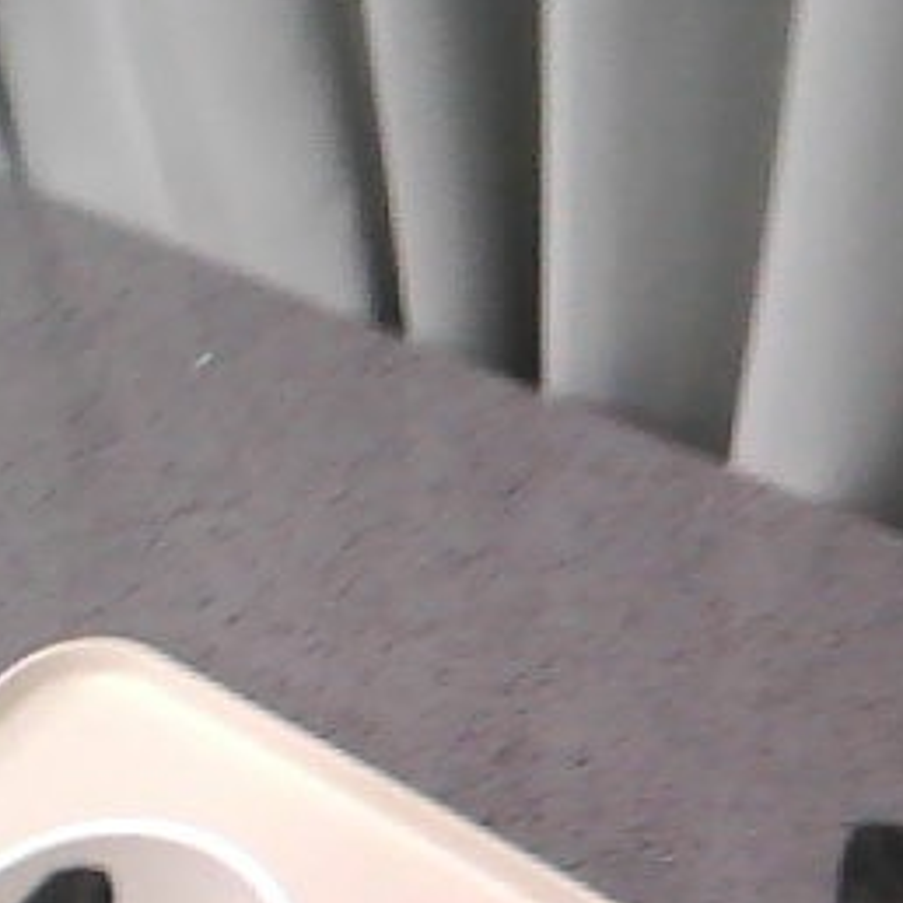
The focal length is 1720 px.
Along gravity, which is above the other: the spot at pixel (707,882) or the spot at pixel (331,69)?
The spot at pixel (331,69)
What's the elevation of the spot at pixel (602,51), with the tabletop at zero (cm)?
14.2 cm
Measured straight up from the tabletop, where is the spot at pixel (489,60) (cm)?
11.5 cm
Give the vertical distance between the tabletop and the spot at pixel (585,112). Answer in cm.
11.9 cm
